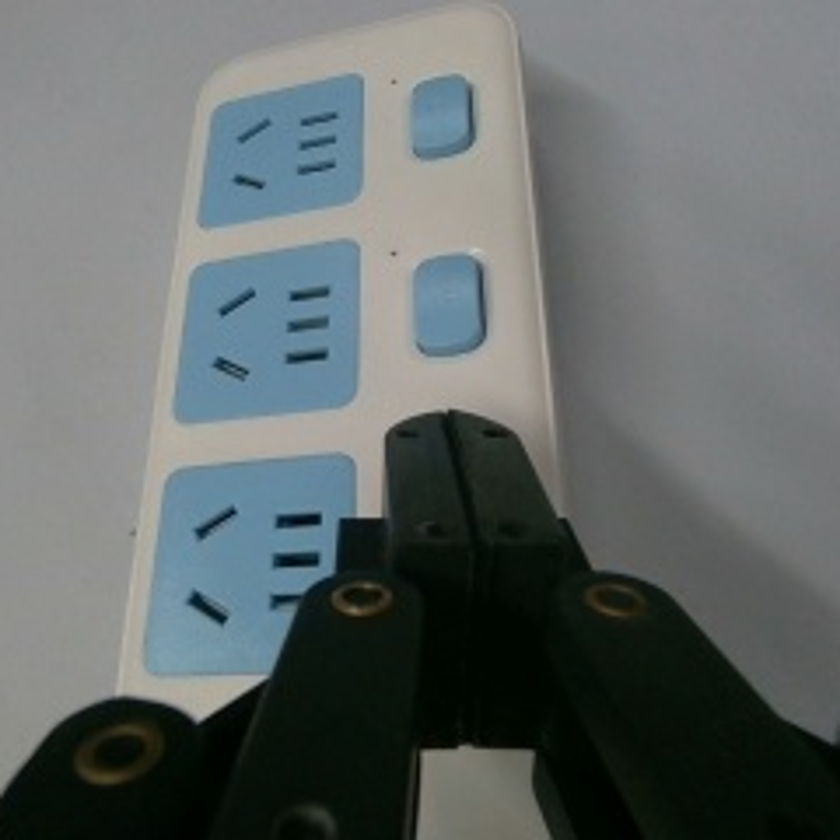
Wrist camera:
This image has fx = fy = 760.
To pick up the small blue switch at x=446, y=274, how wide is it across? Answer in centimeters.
~1.1 cm
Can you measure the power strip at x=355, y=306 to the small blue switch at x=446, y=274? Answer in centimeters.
~1.7 cm
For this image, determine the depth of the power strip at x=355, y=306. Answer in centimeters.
~13.3 cm
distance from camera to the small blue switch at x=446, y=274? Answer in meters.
~0.129 m
